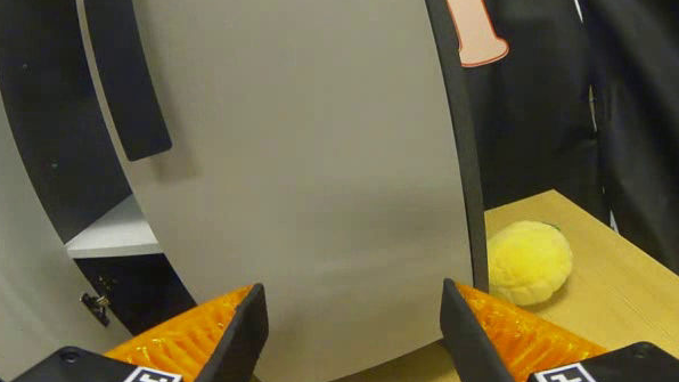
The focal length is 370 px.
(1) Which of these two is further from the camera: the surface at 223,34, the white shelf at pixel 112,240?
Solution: That would be the white shelf at pixel 112,240.
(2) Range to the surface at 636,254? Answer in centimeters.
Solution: 51 cm or so.
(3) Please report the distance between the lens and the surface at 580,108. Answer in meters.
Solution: The depth is 0.87 m.
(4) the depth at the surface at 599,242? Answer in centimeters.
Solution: The surface at 599,242 sits about 60 cm away.
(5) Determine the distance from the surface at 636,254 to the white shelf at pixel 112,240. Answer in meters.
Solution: 0.84 m or so.
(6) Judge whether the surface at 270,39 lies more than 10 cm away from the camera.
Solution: Yes
